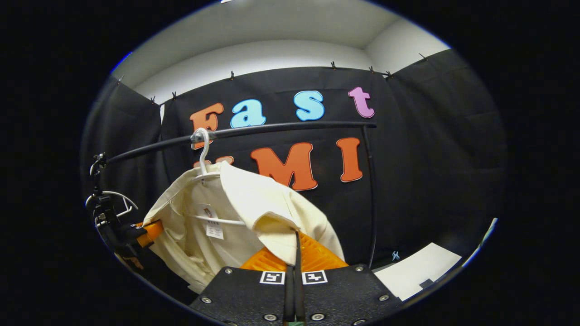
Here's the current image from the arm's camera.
Operator: The spot at pixel (373,238) — depth?
Robot: 40cm
Operator: What's the depth of the spot at pixel (347,143) in this frame?
Robot: 88cm
Operator: What's the camera's distance to the spot at pixel (301,74)?
Robot: 89cm
Operator: Tell me whether the spot at pixel (332,152) is closer to the camera than the spot at pixel (186,185).
Robot: nope
Operator: distance from the spot at pixel (332,152) to the spot at pixel (393,195)?
Robot: 64cm
